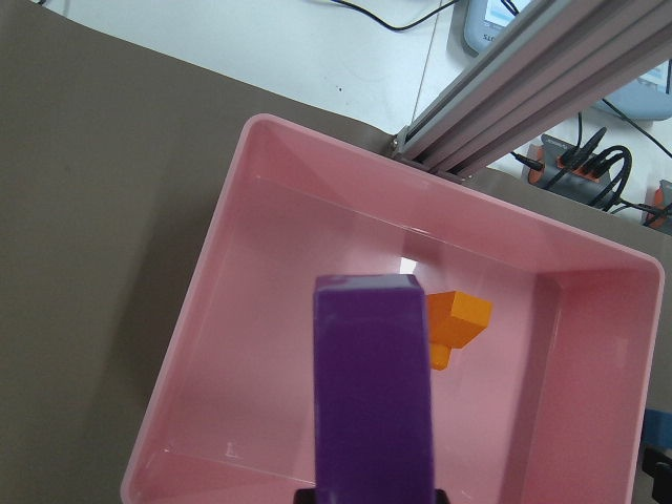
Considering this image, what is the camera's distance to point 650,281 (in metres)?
0.37

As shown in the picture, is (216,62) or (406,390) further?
(216,62)

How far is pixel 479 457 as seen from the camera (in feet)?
1.35

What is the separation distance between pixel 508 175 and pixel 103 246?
35.3cm

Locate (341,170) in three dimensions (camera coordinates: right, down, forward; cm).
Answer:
(0.4, -6.0, 35.0)

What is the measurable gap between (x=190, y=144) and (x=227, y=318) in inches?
5.65

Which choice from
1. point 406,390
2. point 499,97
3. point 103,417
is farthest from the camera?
point 103,417

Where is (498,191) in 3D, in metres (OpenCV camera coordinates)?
(0.149, -0.058, 0.450)

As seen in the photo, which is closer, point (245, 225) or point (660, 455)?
point (245, 225)

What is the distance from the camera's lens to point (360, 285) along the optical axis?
0.464ft

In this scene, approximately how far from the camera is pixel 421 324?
0.14 m

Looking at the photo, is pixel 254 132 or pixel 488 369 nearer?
pixel 254 132

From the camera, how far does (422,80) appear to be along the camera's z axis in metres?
0.57

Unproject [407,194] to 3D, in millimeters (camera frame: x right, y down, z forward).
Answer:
(53, -44, 361)

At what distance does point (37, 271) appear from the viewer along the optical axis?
1.162ft

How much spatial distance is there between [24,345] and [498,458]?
1.252 ft

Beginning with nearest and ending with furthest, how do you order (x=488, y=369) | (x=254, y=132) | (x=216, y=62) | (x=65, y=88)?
(x=254, y=132) → (x=65, y=88) → (x=488, y=369) → (x=216, y=62)

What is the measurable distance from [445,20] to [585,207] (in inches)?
11.28

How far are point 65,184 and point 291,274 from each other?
18.4cm

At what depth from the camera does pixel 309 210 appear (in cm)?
40.6

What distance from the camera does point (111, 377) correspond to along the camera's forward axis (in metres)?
0.35

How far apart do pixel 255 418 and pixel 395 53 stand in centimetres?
43.2

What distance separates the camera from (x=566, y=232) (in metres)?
0.35
